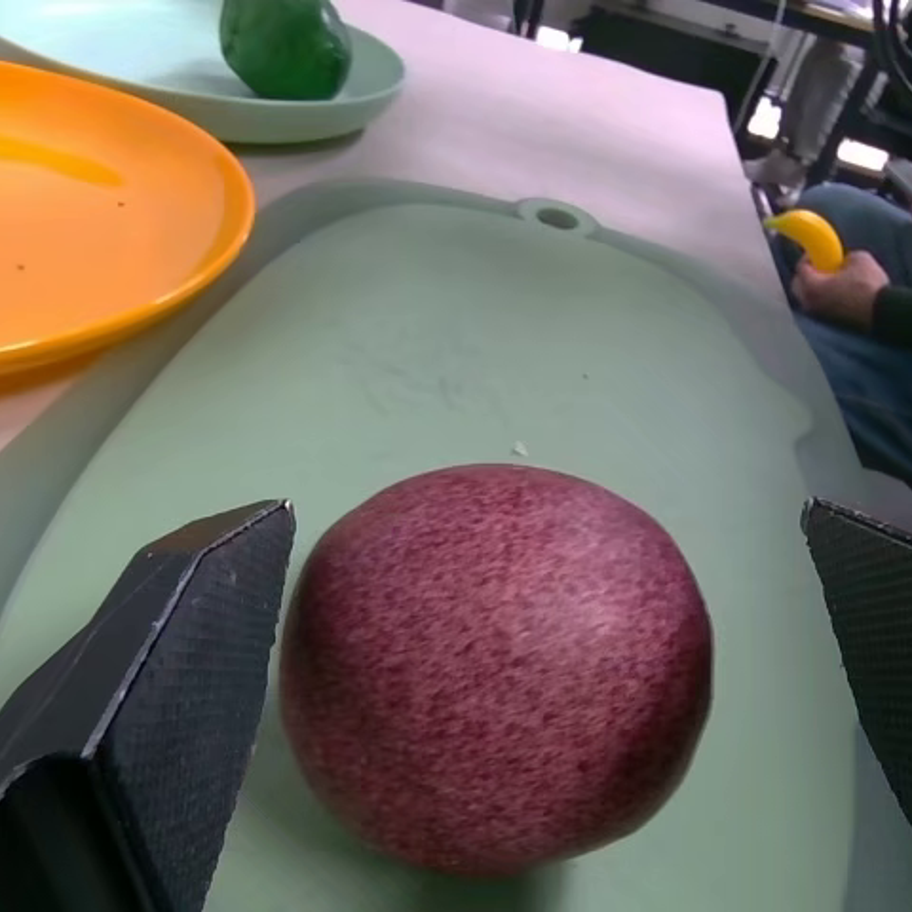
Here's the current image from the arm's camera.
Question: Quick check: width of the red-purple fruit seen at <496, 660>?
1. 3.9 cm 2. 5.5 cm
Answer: 2

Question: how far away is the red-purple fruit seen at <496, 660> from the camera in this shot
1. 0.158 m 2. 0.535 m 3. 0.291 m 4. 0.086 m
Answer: 4

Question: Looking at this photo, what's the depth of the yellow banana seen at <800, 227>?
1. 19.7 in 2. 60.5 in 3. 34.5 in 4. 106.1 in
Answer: 3

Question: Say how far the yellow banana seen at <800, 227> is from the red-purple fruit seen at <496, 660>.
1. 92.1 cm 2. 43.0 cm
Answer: 1

